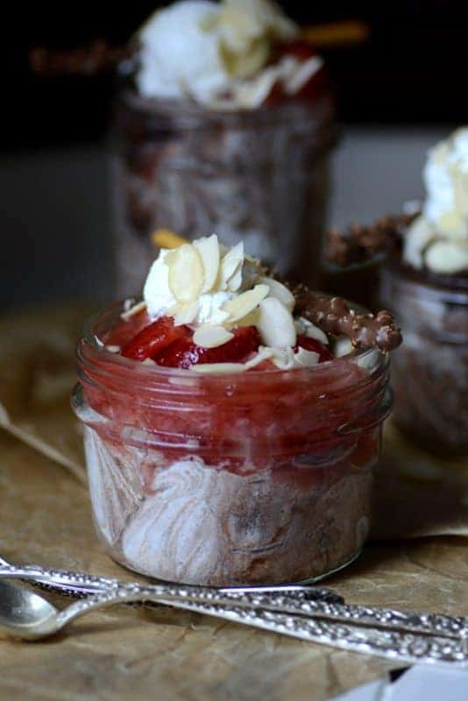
> Which of the sliced strawberry @ <210, 355> and the chocolate covered wafer stick @ <118, 54> is at the front, depth-wise?
The sliced strawberry
> What's the depth of the layered dessert @ <233, 421> in this frame?
405 mm
> Find the depth of the sliced almond @ <185, 272>.
421 mm
> Estimate depth: the spot at <247, 36>.
580 mm
> Tell me if the spot at <413, 139> is beyond 400 mm from the camera.
Yes
> Tell me the distance from the camera to the spot at <96, 16>.
808 mm
> In this picture, how far from the camera is the spot at <460, 18>?
847 mm
